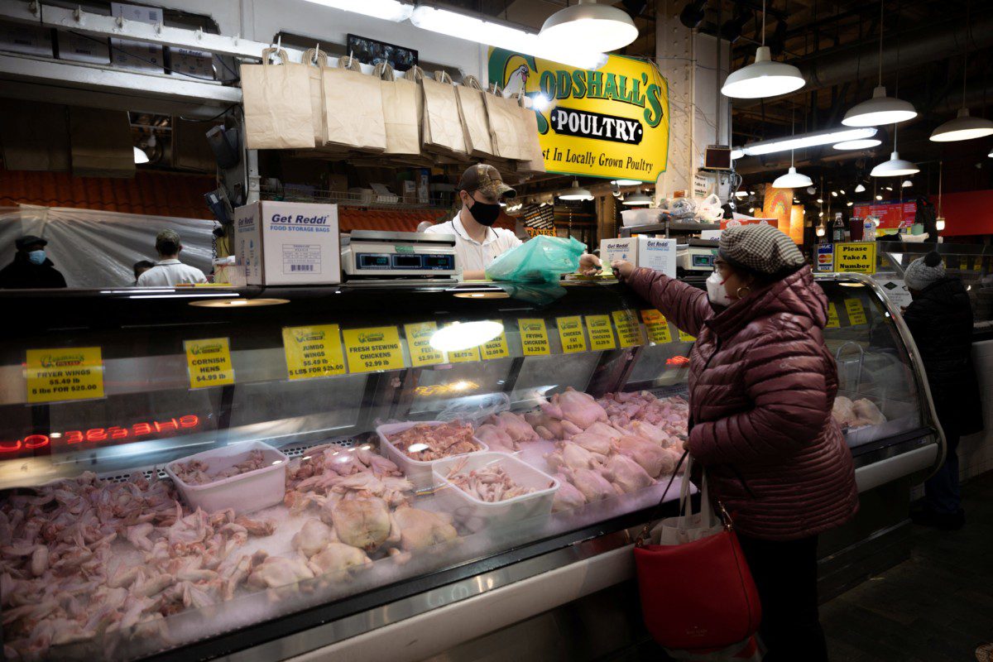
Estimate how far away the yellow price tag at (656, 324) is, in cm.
298.2
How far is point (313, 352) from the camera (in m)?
2.07
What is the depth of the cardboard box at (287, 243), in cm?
201.0
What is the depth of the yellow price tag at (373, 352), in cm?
216.8
